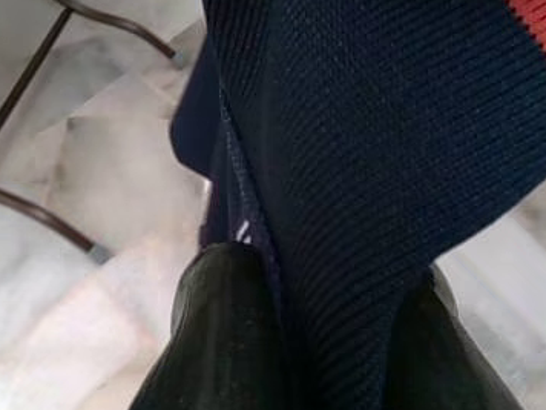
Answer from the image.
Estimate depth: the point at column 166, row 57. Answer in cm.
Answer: Approx. 114.1 cm
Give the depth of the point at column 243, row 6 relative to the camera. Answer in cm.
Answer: Approx. 7.3 cm
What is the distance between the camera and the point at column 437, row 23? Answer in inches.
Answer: Approx. 2.4 in
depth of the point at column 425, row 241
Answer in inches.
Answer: Approx. 2.4 in
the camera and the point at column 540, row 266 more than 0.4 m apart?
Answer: Yes
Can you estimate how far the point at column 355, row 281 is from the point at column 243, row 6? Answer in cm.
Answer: Approx. 3.5 cm
